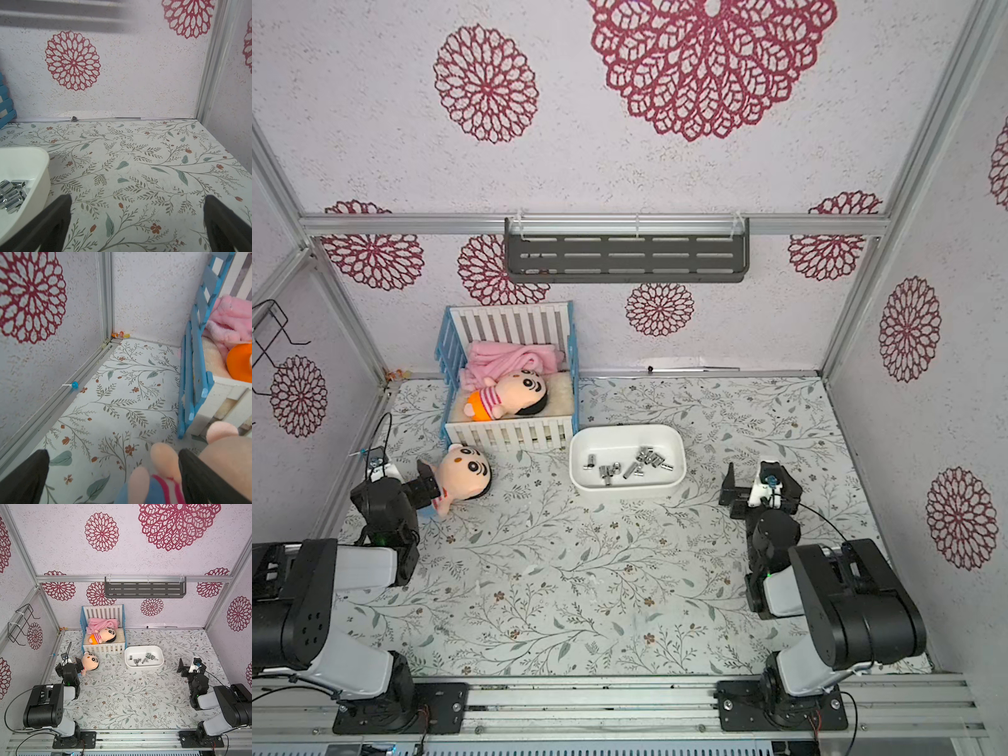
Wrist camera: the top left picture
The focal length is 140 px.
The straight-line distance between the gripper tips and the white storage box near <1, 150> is 28.6cm.
